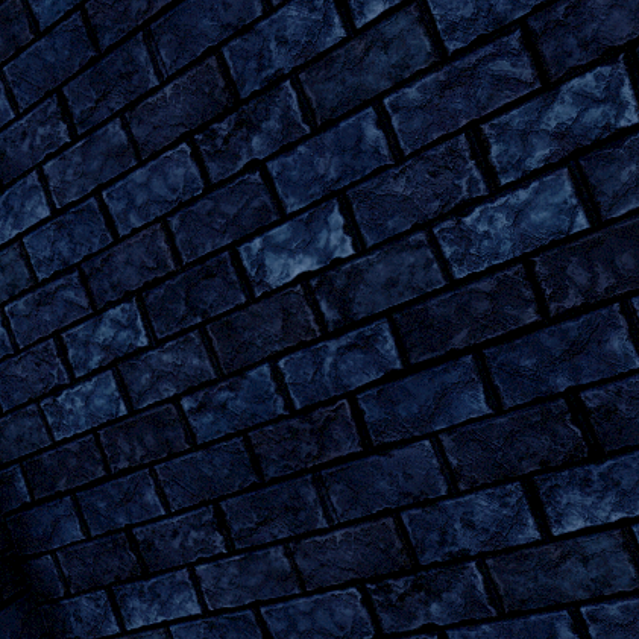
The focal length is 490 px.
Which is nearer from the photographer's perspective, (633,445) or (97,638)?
(633,445)

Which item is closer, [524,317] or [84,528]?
[524,317]

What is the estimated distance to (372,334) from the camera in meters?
1.44

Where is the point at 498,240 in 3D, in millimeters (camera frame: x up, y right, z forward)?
(201, 473, 1365)

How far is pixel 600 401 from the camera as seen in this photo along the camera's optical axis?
130 cm

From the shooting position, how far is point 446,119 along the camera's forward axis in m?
1.40

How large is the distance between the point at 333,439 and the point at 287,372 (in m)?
0.25

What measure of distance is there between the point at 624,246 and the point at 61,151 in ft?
5.73

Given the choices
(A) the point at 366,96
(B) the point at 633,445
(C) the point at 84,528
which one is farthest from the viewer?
(C) the point at 84,528

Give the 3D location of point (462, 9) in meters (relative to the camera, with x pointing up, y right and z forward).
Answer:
(0.79, 0.36, 1.39)

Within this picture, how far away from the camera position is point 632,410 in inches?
50.6

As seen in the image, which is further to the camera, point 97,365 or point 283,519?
point 97,365

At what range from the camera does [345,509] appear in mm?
1457

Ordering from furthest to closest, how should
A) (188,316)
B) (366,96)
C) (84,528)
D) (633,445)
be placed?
(84,528)
(188,316)
(366,96)
(633,445)

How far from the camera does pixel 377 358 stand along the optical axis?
1438 mm

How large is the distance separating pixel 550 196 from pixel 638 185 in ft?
0.63

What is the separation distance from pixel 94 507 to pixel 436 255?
1.46m

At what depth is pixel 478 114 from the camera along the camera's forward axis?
138cm

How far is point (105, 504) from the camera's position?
1.66m

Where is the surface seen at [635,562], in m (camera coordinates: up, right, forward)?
(-0.65, 0.83, 1.28)

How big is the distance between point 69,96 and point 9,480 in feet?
4.68

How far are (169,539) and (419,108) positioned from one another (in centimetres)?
157

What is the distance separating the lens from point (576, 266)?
1321 millimetres
